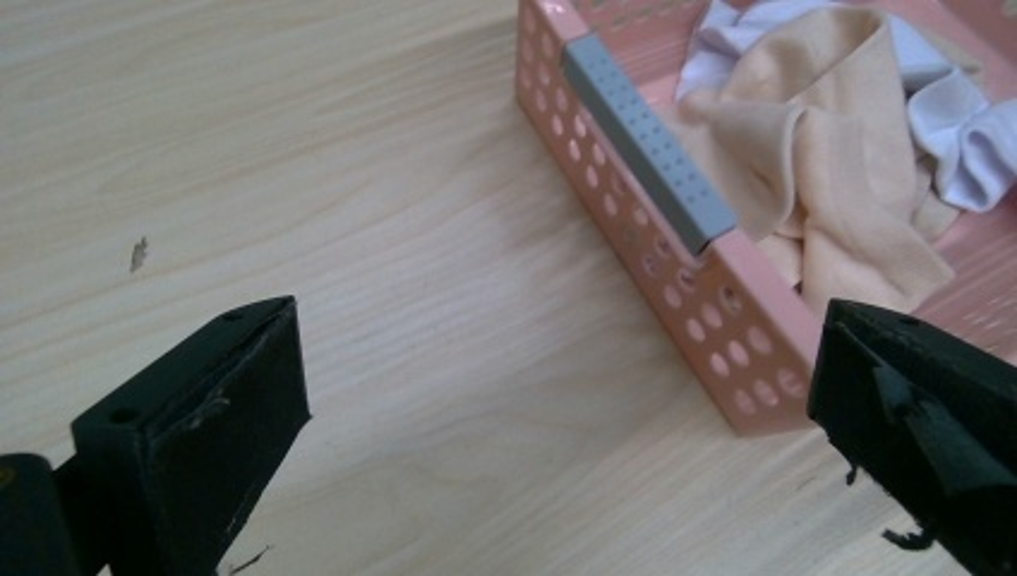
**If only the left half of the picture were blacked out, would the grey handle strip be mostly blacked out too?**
no

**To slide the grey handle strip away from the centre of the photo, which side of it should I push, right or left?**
left

